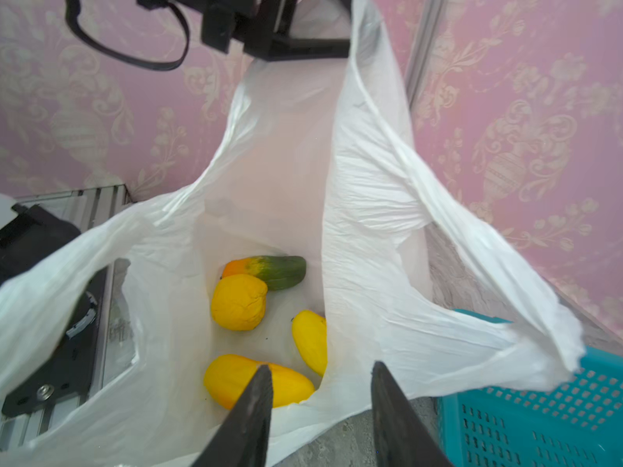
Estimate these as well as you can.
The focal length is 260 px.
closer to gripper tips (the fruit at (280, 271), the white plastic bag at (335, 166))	the white plastic bag
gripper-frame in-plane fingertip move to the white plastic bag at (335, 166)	10 mm to the right / 43 mm up
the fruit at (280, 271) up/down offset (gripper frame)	137 mm down
